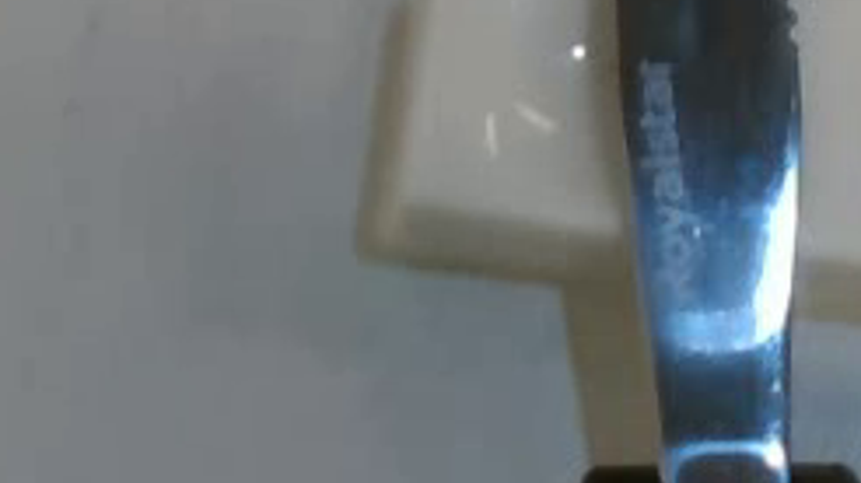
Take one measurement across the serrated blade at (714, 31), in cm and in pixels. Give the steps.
Real span ≈ 1.5 cm
Edge pixels: (616, 38), (791, 27)
Apparent span = √((791 − 616)² + (38 − 27)²) = 175 px
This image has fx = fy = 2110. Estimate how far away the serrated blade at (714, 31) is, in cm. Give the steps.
Distance from the camera = focal length × real span ÷ apparent span = 2110 × 1.5 ÷ 175 = 18.1 cm
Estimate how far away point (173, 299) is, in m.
0.223
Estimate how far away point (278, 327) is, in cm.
22.1
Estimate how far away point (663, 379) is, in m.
0.178
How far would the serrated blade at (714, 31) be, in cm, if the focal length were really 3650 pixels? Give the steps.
Distance from the camera = focal length × real span ÷ apparent span = 3650 × 1.5 ÷ 175 = 31.3 cm
